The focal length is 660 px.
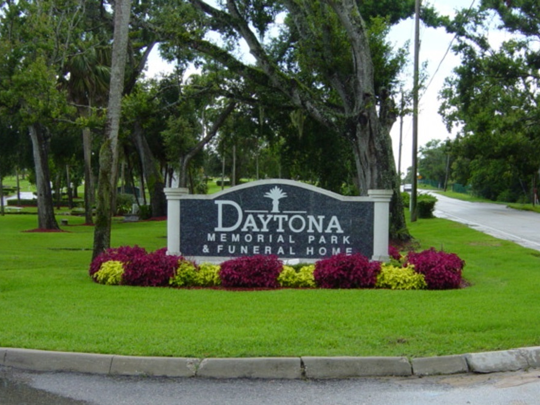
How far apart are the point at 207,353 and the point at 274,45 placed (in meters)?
21.3

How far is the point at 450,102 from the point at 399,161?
37.2 feet

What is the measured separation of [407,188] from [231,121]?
43099 millimetres

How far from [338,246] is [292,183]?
1519 millimetres

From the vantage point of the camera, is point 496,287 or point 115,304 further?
point 496,287

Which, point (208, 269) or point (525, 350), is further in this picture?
point (208, 269)

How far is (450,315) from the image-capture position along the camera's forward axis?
28.7 ft

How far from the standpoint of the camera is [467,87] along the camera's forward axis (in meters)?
35.0

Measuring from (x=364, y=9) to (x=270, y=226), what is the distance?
660 inches

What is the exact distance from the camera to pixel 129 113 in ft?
60.8

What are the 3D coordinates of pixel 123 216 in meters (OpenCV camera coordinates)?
(-10.01, 0.96, 45.17)

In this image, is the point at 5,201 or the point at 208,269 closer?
the point at 208,269

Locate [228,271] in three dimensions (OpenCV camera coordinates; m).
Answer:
(-0.74, 1.22, 11.57)

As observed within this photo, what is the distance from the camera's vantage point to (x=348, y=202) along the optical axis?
500 inches

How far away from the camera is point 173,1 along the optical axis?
2369 centimetres

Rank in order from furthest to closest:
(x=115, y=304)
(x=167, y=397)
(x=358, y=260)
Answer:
(x=358, y=260), (x=115, y=304), (x=167, y=397)

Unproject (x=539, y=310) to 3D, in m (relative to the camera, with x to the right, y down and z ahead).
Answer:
(3.77, 1.51, 9.18)

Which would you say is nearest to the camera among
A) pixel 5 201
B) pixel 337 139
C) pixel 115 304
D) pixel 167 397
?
pixel 167 397

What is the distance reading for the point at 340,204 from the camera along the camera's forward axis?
1270cm

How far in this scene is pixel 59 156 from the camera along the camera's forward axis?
1805 inches

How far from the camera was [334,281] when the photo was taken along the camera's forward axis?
11481mm

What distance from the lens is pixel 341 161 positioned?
29.5m

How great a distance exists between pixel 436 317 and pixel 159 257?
538cm
